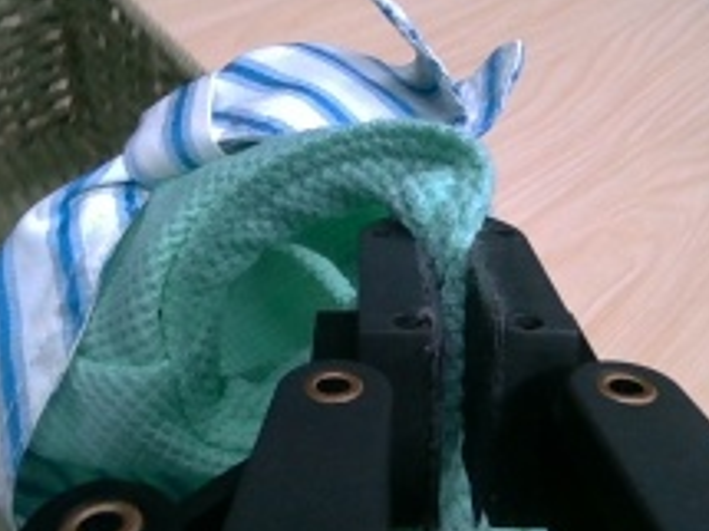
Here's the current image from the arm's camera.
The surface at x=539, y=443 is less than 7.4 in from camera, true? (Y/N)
Y
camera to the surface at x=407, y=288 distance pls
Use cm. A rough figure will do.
9 cm
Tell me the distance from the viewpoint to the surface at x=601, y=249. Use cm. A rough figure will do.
41 cm
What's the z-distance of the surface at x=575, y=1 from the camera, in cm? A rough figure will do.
56 cm
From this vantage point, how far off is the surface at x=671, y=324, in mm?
388 mm
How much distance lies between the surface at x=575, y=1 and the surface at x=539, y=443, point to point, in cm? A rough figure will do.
56 cm
